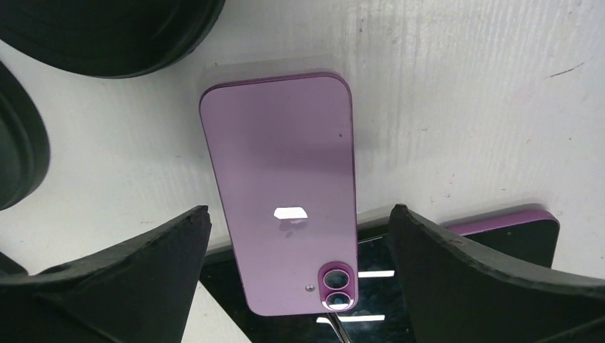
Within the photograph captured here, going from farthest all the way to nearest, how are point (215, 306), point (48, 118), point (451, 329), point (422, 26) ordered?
point (215, 306) → point (48, 118) → point (422, 26) → point (451, 329)

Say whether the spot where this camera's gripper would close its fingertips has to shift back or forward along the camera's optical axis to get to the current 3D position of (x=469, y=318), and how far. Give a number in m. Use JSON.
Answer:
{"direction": "back", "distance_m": 0.063}

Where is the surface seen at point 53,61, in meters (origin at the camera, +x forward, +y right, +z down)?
(0.127, -0.104, -0.047)

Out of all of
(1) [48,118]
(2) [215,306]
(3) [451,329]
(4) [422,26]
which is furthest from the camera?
(2) [215,306]

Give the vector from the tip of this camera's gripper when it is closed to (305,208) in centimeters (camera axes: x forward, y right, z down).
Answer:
(2.0, 0.3, 0.1)

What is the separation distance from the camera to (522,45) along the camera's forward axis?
138 millimetres

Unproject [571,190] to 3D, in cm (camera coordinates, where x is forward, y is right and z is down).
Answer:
(17.8, 15.7, 0.9)

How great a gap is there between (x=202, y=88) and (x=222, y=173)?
43 millimetres

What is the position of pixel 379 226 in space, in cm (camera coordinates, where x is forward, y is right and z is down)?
(19.0, 4.7, 3.2)

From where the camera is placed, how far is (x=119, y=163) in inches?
6.62

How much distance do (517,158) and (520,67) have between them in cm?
5.1

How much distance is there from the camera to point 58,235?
0.194m

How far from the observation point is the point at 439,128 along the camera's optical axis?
0.159 m

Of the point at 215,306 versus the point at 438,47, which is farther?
the point at 215,306

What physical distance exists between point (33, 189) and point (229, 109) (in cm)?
12.6

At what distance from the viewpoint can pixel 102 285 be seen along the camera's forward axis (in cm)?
6.7

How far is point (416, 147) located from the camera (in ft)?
0.538

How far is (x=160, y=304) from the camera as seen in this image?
0.088m

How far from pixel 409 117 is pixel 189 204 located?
5.21 inches

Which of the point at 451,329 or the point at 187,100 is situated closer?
the point at 451,329

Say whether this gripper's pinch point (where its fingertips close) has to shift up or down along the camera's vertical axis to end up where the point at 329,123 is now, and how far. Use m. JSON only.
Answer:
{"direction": "up", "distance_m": 0.042}

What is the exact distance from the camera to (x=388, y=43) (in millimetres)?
137

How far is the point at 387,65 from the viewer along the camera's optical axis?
0.466ft

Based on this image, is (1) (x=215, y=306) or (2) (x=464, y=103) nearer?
(2) (x=464, y=103)

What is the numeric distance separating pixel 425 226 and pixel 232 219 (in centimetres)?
10.1

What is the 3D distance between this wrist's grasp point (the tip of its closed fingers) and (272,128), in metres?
0.042

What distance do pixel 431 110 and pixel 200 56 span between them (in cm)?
11.4
